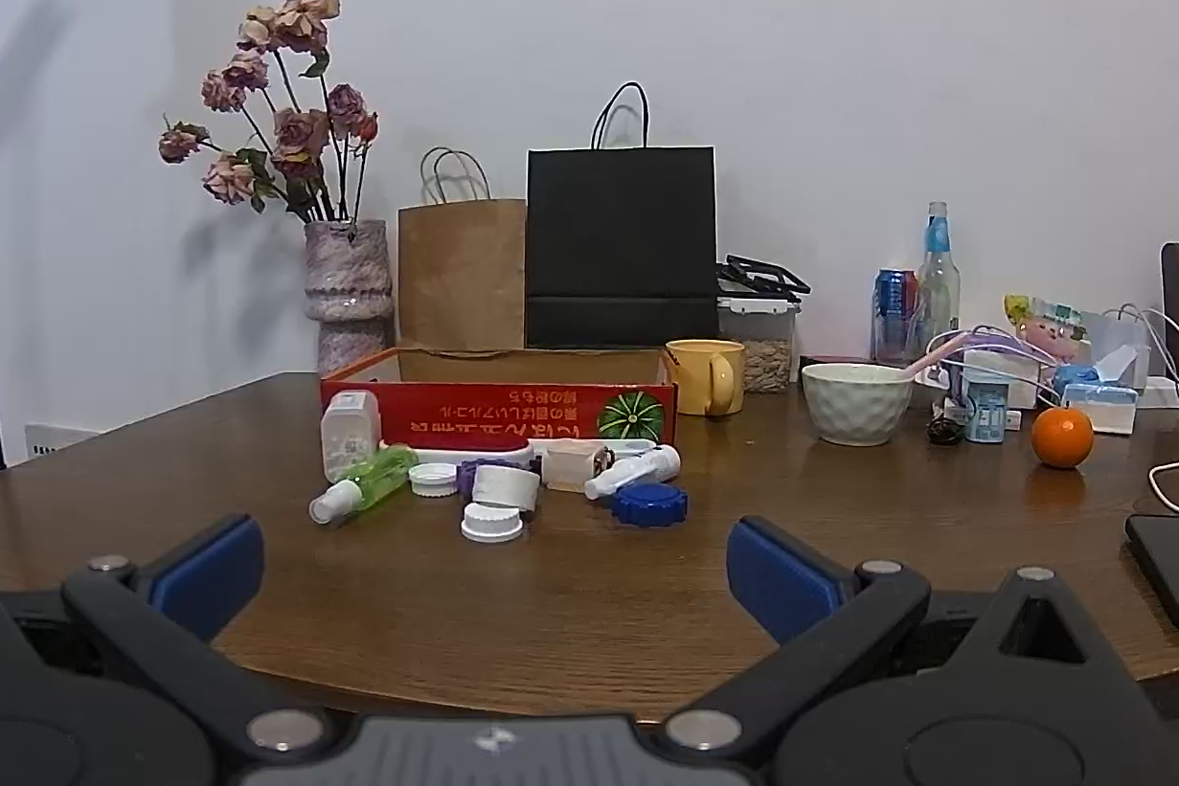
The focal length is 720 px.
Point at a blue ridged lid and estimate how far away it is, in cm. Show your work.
Location: (642, 502)
Opposite edges: (610, 505), (687, 505)
Size in the image = 687 - 610 = 77 px
Actual size ~ 5.4 cm
Distance = focal length * actual size / size in the image = 720 * 5.4 / 77 = 50.5 cm
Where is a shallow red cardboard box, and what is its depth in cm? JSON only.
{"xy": [493, 403], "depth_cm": 63.4}
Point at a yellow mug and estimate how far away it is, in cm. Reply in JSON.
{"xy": [706, 369], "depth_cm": 78.3}
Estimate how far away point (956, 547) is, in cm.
38.8
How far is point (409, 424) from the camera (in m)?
0.65
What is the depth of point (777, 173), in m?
0.97
